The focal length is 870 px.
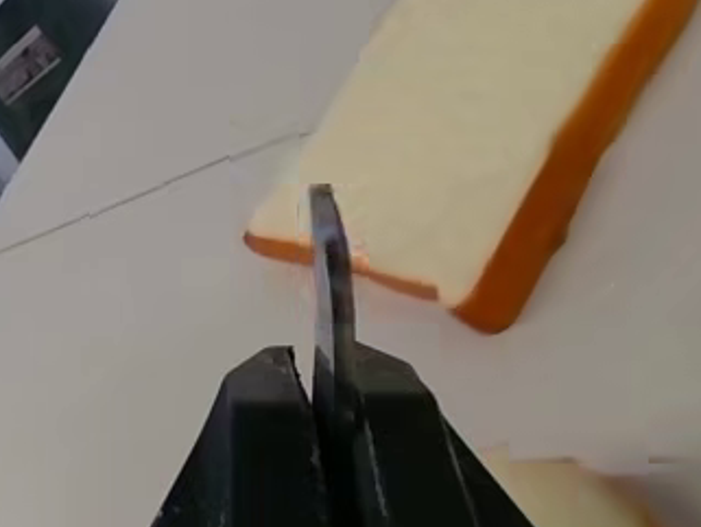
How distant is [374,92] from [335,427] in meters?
0.185

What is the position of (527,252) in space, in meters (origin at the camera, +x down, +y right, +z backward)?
(-0.002, 0.035, -0.179)

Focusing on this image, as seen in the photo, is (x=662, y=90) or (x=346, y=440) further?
(x=662, y=90)

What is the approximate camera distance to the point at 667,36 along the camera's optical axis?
0.192 meters

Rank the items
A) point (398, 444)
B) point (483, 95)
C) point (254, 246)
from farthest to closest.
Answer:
point (254, 246), point (483, 95), point (398, 444)

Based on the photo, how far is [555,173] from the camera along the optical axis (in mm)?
183

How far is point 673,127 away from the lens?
0.589 ft

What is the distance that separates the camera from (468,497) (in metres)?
0.070

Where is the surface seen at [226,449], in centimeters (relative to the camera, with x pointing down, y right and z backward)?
(1.6, -1.1, -7.2)

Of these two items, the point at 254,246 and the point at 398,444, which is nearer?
the point at 398,444

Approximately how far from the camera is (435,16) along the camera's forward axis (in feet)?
0.823

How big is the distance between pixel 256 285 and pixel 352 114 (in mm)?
59

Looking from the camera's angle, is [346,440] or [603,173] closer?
[346,440]

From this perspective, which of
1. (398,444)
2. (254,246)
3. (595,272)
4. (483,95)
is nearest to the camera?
(398,444)

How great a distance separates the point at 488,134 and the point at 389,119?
0.042 meters

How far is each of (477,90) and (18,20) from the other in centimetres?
87.2

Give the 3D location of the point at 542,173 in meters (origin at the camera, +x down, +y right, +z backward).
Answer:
(-0.018, 0.038, -0.181)

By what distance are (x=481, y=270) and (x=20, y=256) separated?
0.393m

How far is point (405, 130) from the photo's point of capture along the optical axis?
227mm

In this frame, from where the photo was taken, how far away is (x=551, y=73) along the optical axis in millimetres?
197

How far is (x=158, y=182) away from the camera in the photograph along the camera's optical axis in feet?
1.278

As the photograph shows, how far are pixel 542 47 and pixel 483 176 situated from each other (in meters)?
0.036

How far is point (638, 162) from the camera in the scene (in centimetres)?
18.0
